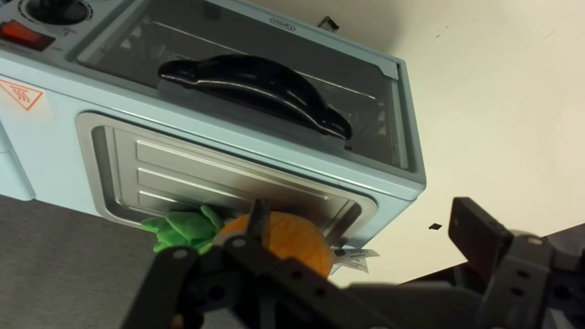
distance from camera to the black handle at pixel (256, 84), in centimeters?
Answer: 21.8 cm.
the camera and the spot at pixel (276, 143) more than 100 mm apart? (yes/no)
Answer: Yes.
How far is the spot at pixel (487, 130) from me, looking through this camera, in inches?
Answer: 18.3 in.
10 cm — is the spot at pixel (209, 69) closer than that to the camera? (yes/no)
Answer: No.
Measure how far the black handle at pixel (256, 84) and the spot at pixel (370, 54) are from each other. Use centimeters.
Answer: 17.9 cm.
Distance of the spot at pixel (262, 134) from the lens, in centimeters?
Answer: 22.6 cm.
